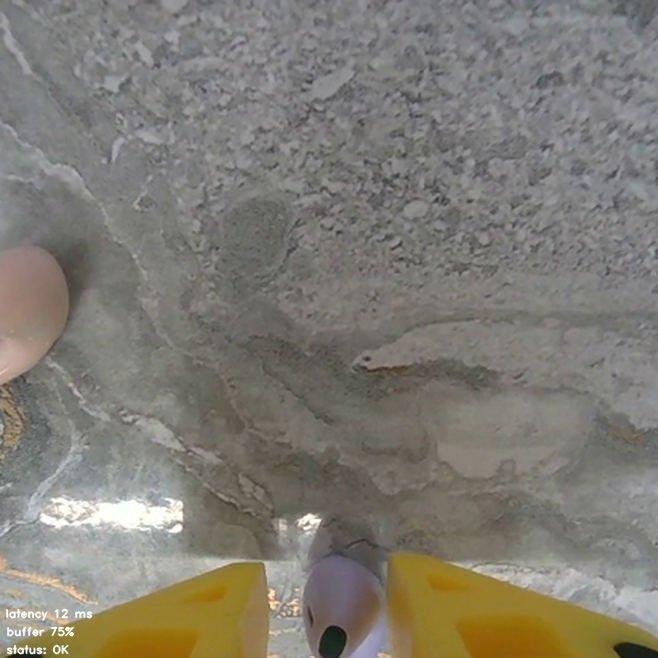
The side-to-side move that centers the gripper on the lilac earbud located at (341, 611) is 2 mm right.
